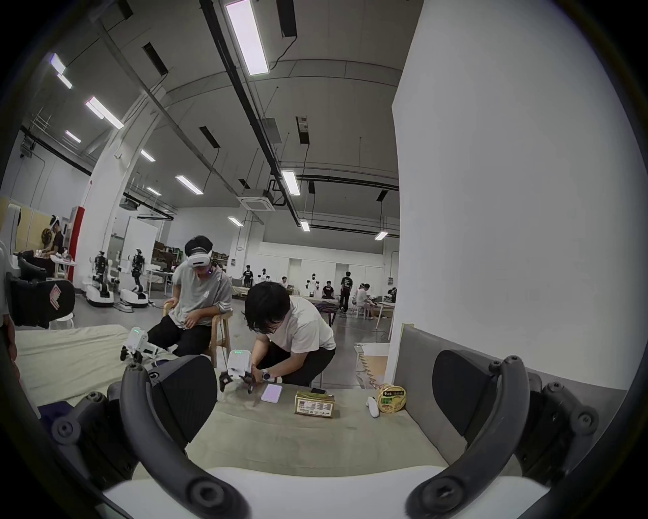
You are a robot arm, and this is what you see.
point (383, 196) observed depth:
804.6 cm
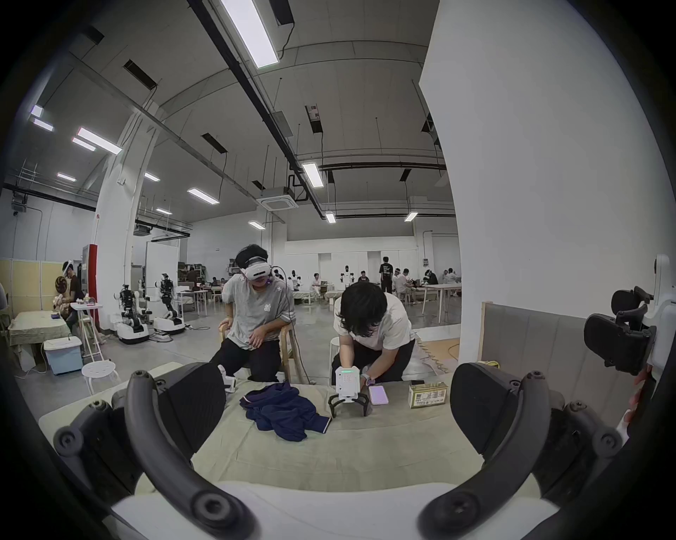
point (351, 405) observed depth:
72.2 cm
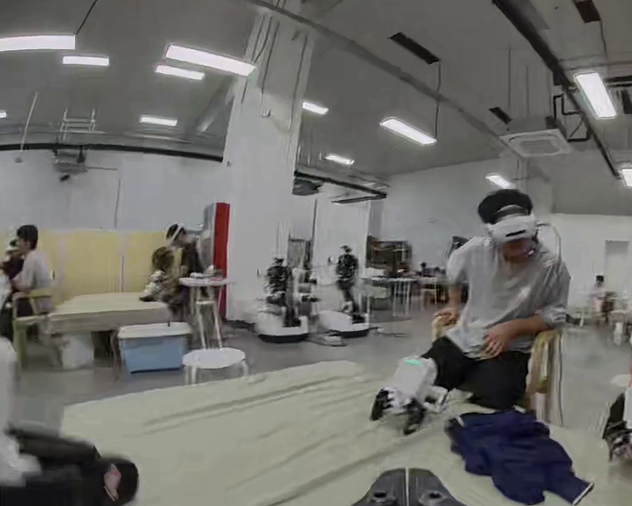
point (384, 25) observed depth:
533.9 cm
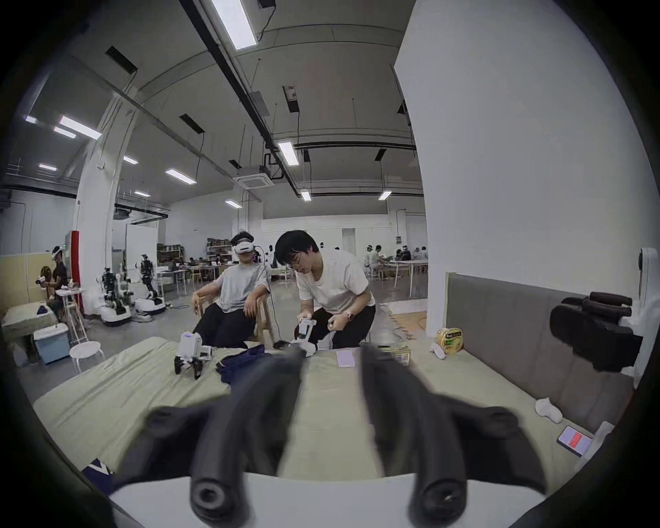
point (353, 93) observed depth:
390.5 cm
